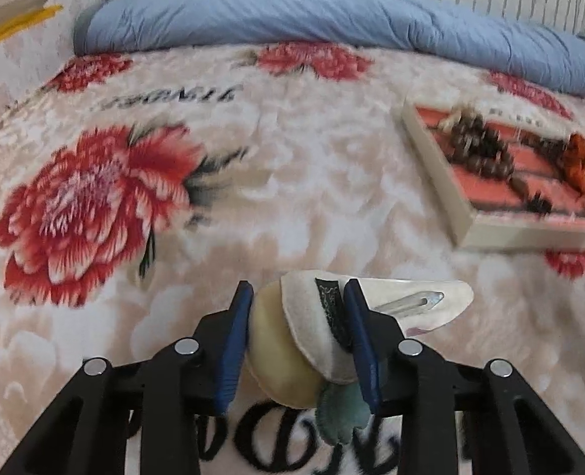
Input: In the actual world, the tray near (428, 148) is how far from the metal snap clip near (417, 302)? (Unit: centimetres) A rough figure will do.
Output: 22
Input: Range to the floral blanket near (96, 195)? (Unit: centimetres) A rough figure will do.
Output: 26
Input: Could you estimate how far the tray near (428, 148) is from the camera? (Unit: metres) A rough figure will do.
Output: 0.29
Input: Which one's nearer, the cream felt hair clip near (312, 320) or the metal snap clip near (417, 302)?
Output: cream felt hair clip
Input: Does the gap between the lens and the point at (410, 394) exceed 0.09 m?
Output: no
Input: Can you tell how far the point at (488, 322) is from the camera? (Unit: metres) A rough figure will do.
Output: 0.19
